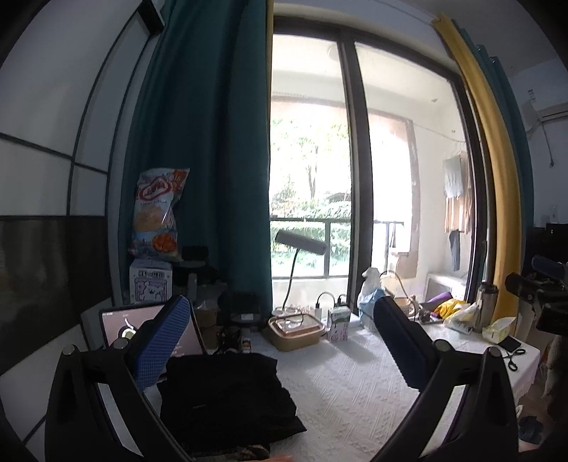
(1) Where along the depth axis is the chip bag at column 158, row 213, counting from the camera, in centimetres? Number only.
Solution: 57
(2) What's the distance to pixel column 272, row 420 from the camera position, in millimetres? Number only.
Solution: 261
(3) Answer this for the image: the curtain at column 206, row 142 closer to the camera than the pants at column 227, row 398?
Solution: No
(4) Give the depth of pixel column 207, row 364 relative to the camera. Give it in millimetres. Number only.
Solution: 382
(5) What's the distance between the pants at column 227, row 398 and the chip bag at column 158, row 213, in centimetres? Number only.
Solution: 52
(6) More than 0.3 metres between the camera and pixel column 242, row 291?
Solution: Yes
